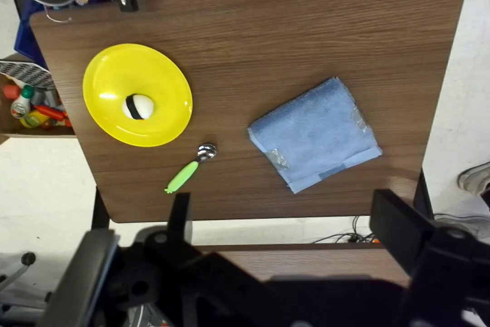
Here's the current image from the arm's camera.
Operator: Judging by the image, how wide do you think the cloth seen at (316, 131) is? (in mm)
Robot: roughly 176mm
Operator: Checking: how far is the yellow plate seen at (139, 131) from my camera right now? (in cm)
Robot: Roughly 62.7cm from the viewpoint.
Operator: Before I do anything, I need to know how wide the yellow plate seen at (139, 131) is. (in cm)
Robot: I'd estimate 19.0cm.
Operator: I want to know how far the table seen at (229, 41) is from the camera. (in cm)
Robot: About 52.2cm from the camera.
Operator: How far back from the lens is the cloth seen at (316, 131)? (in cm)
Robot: Its depth is about 57.2cm.
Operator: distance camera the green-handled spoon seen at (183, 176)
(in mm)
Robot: It's about 676mm away.
